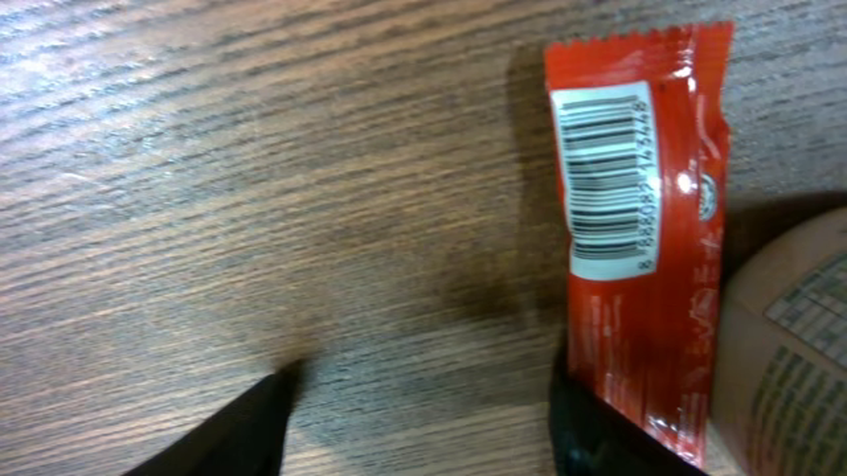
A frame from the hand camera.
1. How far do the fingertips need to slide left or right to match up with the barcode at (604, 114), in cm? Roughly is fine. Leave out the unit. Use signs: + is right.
+3
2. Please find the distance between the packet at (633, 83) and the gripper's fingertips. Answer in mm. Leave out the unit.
73
